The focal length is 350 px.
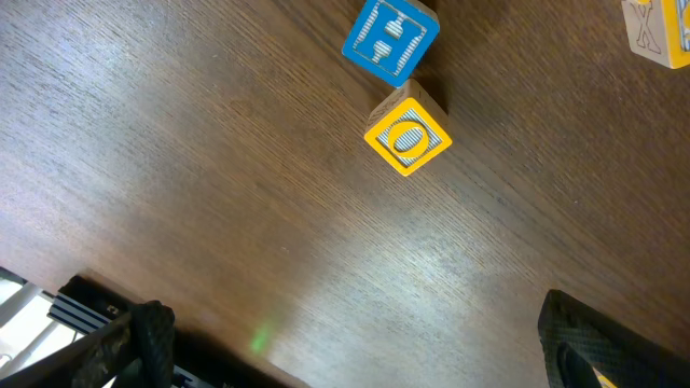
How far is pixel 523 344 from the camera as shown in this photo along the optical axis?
276 millimetres

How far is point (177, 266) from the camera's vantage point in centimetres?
29.8

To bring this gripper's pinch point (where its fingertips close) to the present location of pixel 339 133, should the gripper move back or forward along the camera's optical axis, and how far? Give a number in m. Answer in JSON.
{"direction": "forward", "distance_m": 0.105}

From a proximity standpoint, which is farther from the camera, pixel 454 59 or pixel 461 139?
pixel 461 139

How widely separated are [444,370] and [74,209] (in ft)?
1.127

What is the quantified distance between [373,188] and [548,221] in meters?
0.107

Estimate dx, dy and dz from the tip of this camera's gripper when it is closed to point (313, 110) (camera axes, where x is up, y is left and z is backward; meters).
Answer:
(0.081, 0.017, -0.100)

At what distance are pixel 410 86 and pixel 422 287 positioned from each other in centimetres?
15.6

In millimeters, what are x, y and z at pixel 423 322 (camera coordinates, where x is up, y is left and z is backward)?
(-103, -63, -282)

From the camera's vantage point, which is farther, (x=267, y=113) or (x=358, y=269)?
(x=358, y=269)

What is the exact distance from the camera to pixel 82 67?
20.5cm

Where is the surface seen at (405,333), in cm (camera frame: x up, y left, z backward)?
(-11.7, -5.1, -29.5)

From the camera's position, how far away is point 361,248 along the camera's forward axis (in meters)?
0.248

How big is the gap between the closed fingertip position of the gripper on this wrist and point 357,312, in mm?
204

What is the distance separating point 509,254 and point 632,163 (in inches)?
3.33

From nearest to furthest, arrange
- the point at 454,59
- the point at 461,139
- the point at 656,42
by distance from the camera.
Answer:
the point at 656,42 < the point at 454,59 < the point at 461,139

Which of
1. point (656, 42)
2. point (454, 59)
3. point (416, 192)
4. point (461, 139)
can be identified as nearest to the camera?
point (656, 42)

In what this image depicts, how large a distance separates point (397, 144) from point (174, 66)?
133 mm

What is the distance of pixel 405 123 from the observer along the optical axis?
159 mm

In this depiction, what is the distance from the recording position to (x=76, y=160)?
0.813 feet

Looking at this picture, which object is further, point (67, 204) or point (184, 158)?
point (67, 204)

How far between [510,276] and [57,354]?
0.242m

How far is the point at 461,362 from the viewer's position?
0.305 meters

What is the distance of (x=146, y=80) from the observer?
20.2cm

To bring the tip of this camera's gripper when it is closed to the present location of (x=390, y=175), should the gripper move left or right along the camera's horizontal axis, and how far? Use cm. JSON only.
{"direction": "right", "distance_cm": 2.8}

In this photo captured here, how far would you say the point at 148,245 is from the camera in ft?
0.947

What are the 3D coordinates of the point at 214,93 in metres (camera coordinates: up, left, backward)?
(0.058, 0.075, -0.200)
